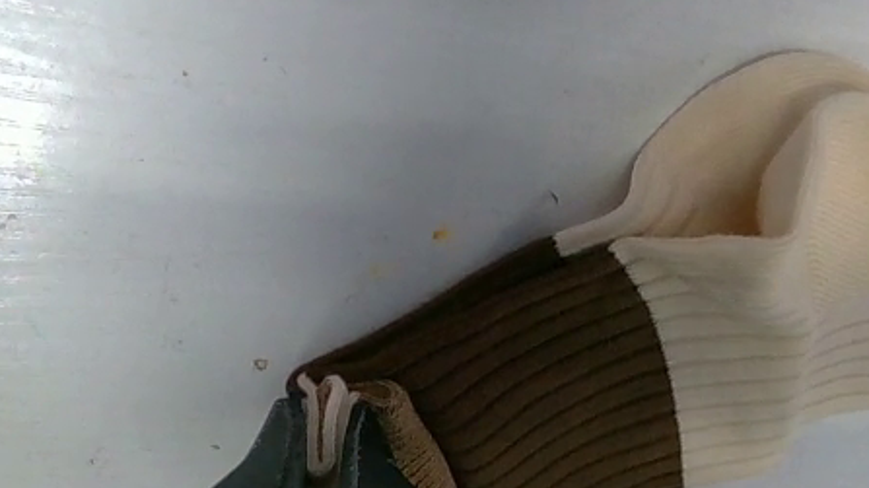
Along the tool axis, the cream sock @ (836, 277) sits beyond the tool tip by 2.0 centimetres.
Centering the tool tip on the cream sock @ (836, 277) calls for a sideways translation of 9.6 centimetres to the right.
